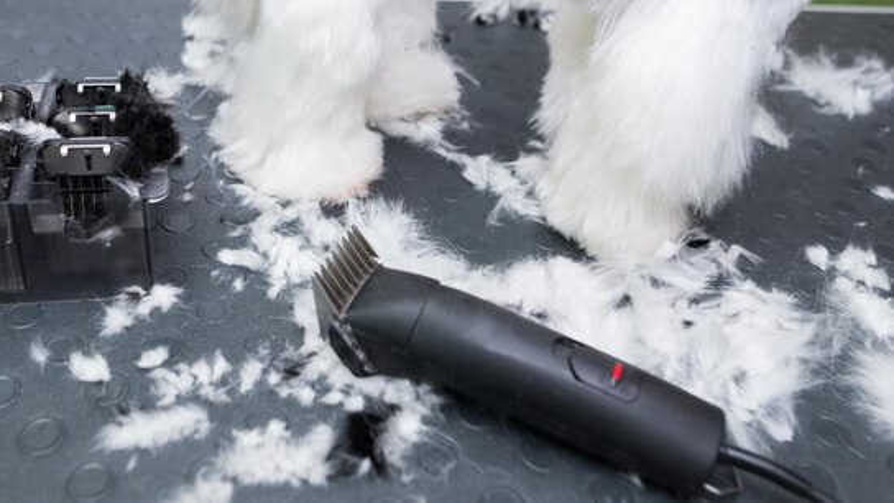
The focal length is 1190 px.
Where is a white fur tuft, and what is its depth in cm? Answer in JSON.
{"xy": [193, 380], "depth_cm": 46.0}
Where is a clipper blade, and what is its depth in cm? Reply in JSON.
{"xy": [342, 278], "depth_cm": 46.3}
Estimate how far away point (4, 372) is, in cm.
45.8
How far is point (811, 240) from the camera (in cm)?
55.7
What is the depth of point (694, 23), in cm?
48.6
